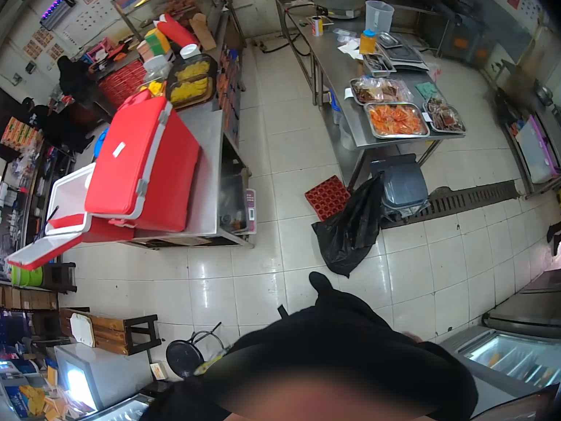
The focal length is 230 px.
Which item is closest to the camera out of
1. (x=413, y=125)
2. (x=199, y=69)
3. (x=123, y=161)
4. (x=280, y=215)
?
(x=123, y=161)

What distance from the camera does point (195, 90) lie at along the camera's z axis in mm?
1150

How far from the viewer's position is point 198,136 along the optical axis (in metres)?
1.094

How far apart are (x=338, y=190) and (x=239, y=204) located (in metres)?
0.726

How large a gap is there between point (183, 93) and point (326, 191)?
1.184 meters

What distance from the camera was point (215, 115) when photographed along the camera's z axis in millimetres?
1118

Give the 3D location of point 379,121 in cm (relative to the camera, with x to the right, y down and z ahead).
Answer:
(44.8, -39.6, 88.6)

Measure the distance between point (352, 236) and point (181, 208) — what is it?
1018 millimetres

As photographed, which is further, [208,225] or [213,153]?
[213,153]

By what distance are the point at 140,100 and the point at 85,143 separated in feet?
8.357

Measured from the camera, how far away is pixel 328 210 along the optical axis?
1.594 metres

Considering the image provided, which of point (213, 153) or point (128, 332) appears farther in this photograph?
point (128, 332)

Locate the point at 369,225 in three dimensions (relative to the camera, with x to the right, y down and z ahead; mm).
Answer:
(549, 93, 1307)

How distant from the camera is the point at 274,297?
155.2 cm

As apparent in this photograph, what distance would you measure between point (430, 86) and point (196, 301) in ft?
7.382

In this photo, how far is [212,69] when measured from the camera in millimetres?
1224

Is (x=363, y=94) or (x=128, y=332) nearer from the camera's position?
(x=363, y=94)

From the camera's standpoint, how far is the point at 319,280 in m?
1.533

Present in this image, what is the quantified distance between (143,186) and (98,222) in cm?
32.3

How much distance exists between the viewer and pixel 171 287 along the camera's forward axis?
5.527ft

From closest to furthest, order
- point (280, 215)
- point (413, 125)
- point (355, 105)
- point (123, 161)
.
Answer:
point (123, 161) → point (413, 125) → point (355, 105) → point (280, 215)

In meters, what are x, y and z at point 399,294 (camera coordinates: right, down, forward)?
(0.904, 0.618, 1.434)

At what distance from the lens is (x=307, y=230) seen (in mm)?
1689
